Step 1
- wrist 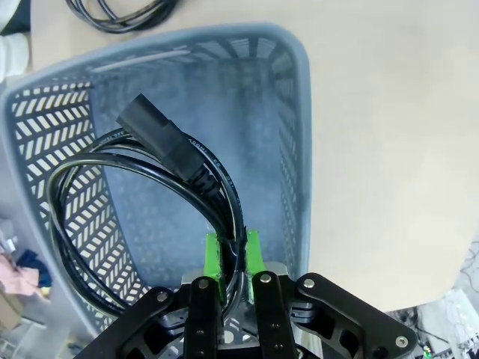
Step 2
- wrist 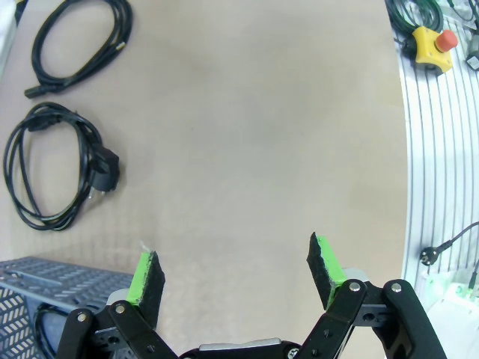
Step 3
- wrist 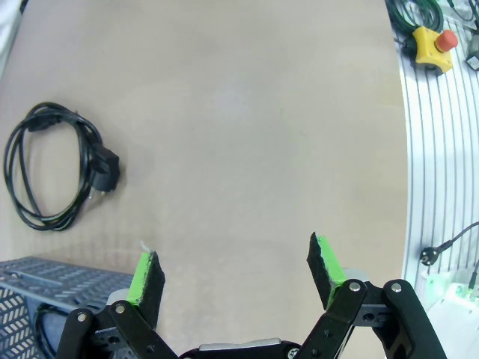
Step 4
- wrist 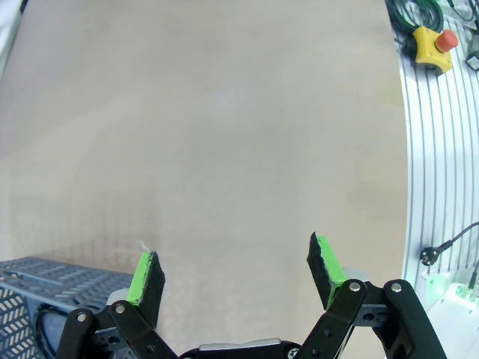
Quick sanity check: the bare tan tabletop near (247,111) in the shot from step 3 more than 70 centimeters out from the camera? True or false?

False

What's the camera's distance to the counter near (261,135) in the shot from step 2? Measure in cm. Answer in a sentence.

The camera is separated from the counter near (261,135) in the shot from step 2 by 28.7 centimeters.

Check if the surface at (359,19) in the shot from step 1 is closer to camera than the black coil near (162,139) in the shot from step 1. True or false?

False

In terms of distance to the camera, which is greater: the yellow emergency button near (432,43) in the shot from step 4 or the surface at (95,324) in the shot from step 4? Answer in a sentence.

In terms of distance to the camera, between the yellow emergency button near (432,43) in the shot from step 4 and the surface at (95,324) in the shot from step 4 the larger belongs to the yellow emergency button near (432,43) in the shot from step 4.

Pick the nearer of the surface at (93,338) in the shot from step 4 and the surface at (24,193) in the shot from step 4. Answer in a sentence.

The surface at (93,338) in the shot from step 4 and the surface at (24,193) in the shot from step 4 differ in depth, and the closer of them is the surface at (93,338) in the shot from step 4.

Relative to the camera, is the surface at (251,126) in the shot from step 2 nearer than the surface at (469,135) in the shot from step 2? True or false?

True

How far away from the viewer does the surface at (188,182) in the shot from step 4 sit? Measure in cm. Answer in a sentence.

Seen from the camera, the surface at (188,182) in the shot from step 4 lies at a depth of 28.6 centimeters.

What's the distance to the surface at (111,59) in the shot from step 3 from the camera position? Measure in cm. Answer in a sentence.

The surface at (111,59) in the shot from step 3 appears at a camera distance of 29.2 centimeters.

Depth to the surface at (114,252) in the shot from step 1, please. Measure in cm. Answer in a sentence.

The distance between the lens and the surface at (114,252) in the shot from step 1 is 30.7 centimeters.

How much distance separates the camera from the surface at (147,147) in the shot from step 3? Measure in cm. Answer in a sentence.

The camera sees the surface at (147,147) in the shot from step 3 at a depth of 28.8 centimeters.

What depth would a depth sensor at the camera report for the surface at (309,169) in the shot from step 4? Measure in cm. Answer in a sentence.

The z-distance from the camera to the surface at (309,169) in the shot from step 4 is 28.5 centimeters.

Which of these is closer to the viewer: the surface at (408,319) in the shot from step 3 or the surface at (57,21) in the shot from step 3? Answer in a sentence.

Of the two, the surface at (408,319) in the shot from step 3 and the surface at (57,21) in the shot from step 3, the one nearest the camera is the surface at (408,319) in the shot from step 3.

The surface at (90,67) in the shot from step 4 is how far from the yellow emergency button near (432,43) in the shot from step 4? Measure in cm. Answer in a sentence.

distance from the yellow emergency button near (432,43) in the shot from step 4 to the surface at (90,67) in the shot from step 4 is roughly 58.0 centimeters

